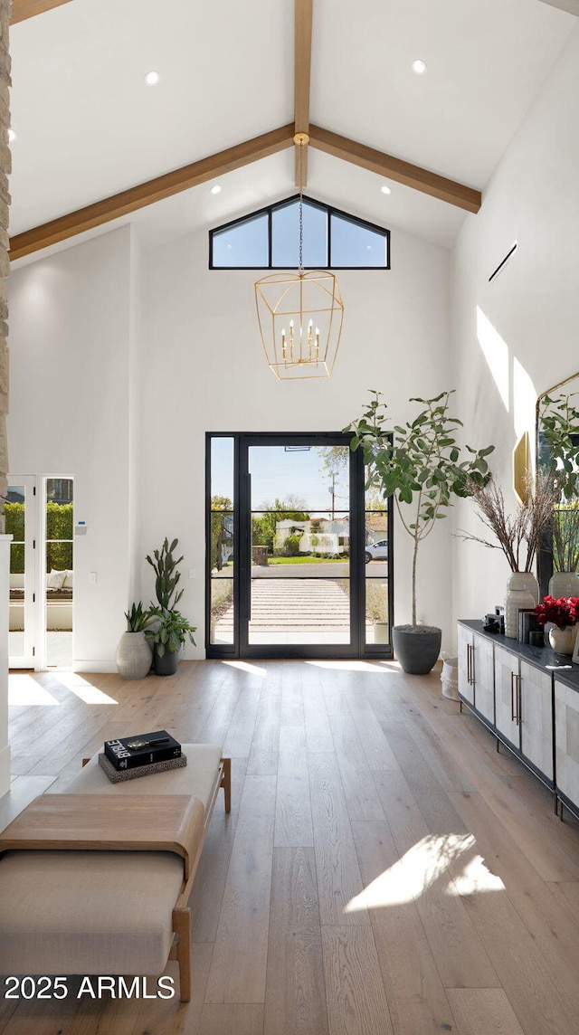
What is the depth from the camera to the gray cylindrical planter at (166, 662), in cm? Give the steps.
Edge pixels: (166, 648), (166, 676)
Actual size across the line of sight ≈ 26.4 cm
Size in pixels = 676 - 648 = 28 px
Focal length ≈ 680 px
Distance = focal length · actual size / size in pixels = 680 · 26.4 / 28 = 641.1 cm
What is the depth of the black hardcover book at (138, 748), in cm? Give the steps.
Edge pixels: (105, 758), (178, 742)
Actual size across the line of sight ≈ 30.8 cm
Size in pixels = √((178 - 105)² + (758 - 742)²) = 75 px
Distance = focal length · actual size / size in pixels = 680 · 30.8 / 75 = 279.3 cm
